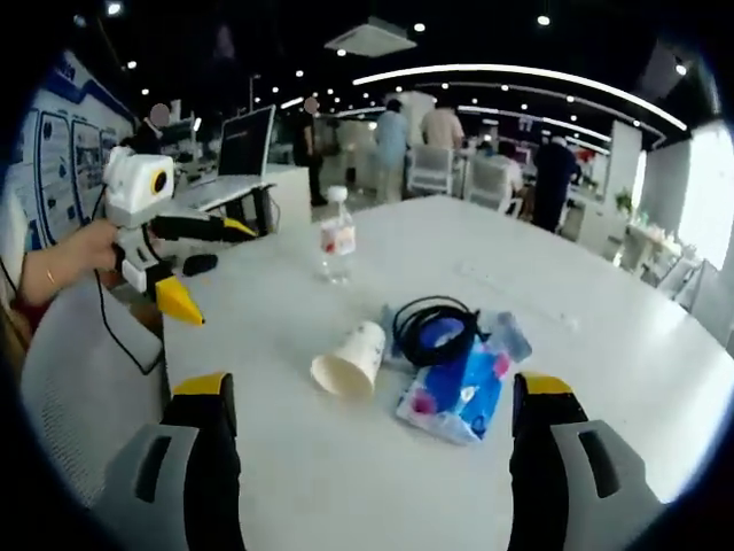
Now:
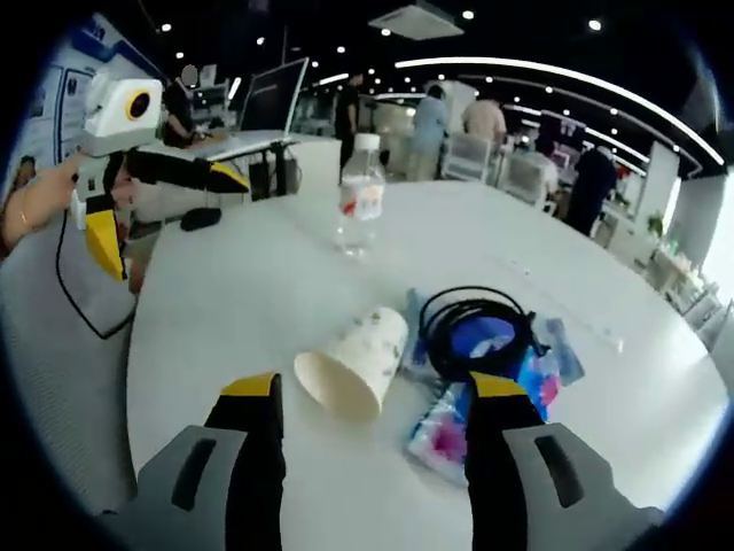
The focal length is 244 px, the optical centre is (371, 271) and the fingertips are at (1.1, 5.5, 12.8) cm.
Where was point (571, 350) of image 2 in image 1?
[521, 334]
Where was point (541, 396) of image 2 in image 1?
[494, 371]
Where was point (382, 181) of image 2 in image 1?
[353, 222]
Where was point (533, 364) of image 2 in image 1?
[483, 348]
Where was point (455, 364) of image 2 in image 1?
[423, 354]
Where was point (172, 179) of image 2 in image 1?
[191, 235]
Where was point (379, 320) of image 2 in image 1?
[364, 330]
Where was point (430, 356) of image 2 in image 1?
[404, 351]
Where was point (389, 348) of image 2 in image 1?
[373, 348]
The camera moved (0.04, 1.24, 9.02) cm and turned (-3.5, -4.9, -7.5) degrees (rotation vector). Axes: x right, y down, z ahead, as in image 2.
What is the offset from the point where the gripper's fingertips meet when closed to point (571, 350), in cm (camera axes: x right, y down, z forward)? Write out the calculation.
Same point in image 1: (521, 334)
Lens distortion: too large to triangulate
Depth by eye: about 19.8 cm
Right of the camera: about 22.9 cm
Down from the camera: about 9.1 cm
From the fingertips = (right, down, depth) - fingertips = (22.9, 9.1, 19.8) - (1.1, 5.5, 12.8) = (21.8, 3.6, 7.0) cm
Between the fingers? no
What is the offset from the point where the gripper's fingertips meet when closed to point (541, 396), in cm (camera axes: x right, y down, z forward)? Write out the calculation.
Same point in image 1: (494, 371)
Lens distortion: too large to triangulate
Depth by eye: about 16.0 cm
Right of the camera: about 15.5 cm
Down from the camera: about 11.5 cm
From the fingertips = (right, down, depth) - fingertips = (15.5, 11.5, 16.0) - (1.1, 5.5, 12.8) = (14.4, 6.0, 3.2) cm
Between the fingers? no
